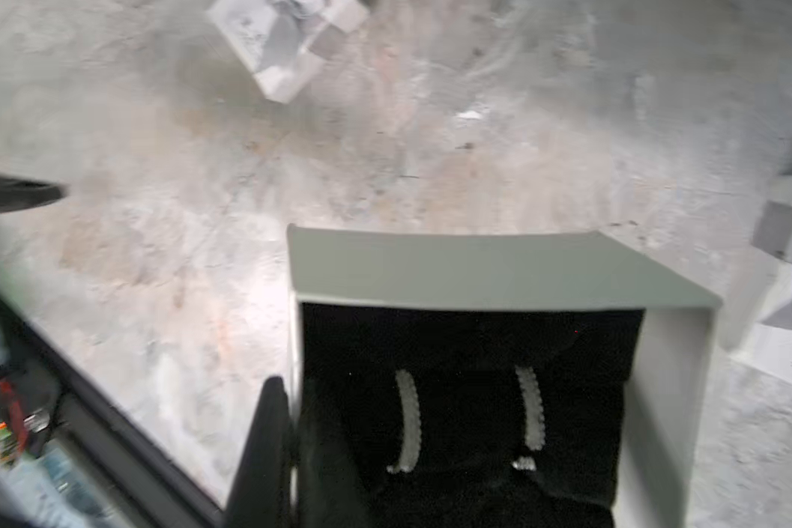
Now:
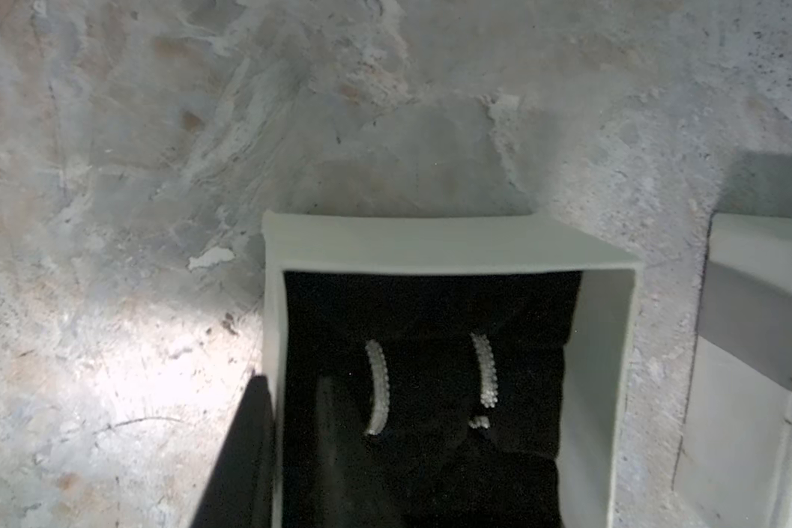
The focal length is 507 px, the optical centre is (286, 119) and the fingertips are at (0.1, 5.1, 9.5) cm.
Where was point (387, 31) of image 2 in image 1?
[585, 30]
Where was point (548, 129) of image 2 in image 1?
[669, 97]
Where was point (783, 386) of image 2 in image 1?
[774, 256]
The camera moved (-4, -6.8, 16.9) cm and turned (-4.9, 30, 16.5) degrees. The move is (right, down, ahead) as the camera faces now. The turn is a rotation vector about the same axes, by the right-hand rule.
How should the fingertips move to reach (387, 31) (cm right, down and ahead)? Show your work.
Same point in image 1: (585, 30)
Lens distortion: small
Corrected for the turn = (585, 30) rotated by (4.9, -30, -16.5) degrees = (259, -38)
Disparity in x = 259 − 387 = -128 px
Pixels from centre = 259 − 286 = -27 px
Depth = (focal length × move right − pixels from centre × move ahead) ÷ disparity = (507 × (-4) − (-27) × 16.9) ÷ (-128) = (-2028 − (-456.3)) ÷ (-128) = -1571.7 ÷ (-128) = 12.3 cm
Right of the camera = (x − centre x) × depth ÷ focal length = (387 − 286) × 12.3 ÷ 507 = 2.5 cm
Down from the camera = (y − centre y) × depth ÷ focal length = (31 − 119) × 12.3 ÷ 507 = -2.1 cm
Offset = (right, down, depth) − fingertips = (2.5, -2.1, 12.3) − (0.1, 5.1, 9.5) = (2.4, -7.2, 2.8) cm
Between the fingers? no
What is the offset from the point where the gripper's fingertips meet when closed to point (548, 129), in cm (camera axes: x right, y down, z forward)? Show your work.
Same point in image 1: (669, 97)
Lens distortion: small
Corrected for the turn = (669, 97) rotated by (4.9, -30, -16.5) degrees = (332, 7)
Disparity in x = 332 − 548 = -216 px
Pixels from centre = 332 − 286 = 46 px
Depth = (focal length × move right − pixels from centre × move ahead) ÷ disparity = (507 × (-4) − 46 × 16.9) ÷ (-216) = (-2028 − 777.4) ÷ (-216) = -2805.4 ÷ (-216) = 13.0 cm
Right of the camera = (x − centre x) × depth ÷ focal length = (548 − 286) × 13.0 ÷ 507 = 6.7 cm
Down from the camera = (y − centre y) × depth ÷ focal length = (129 − 119) × 13.0 ÷ 507 = 0.3 cm
Offset = (right, down, depth) − fingertips = (6.7, 0.3, 13.0) − (0.1, 5.1, 9.5) = (6.6, -4.8, 3.5) cm
Between the fingers? no
